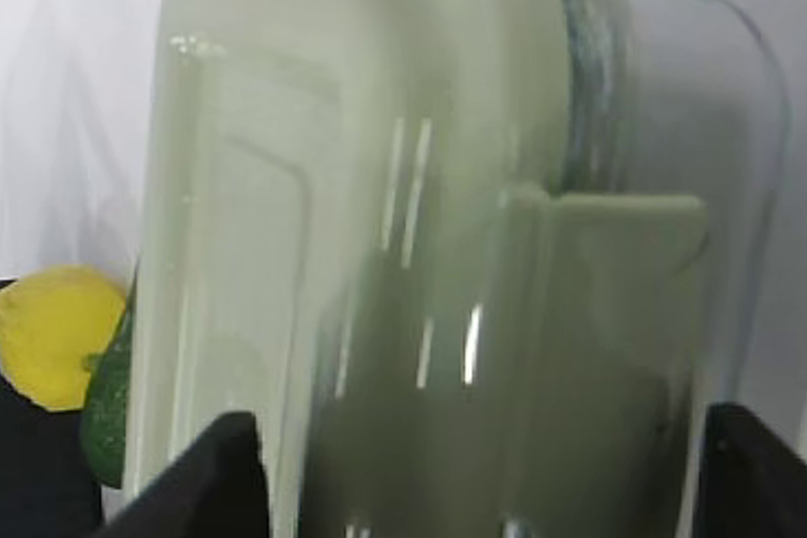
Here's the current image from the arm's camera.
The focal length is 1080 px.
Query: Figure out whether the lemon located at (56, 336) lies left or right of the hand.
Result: left
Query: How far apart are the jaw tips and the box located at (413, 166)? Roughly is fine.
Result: 4cm
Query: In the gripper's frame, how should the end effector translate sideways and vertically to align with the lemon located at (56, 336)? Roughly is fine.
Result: left 14cm; down 11cm
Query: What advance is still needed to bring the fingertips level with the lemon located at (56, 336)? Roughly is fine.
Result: 23cm
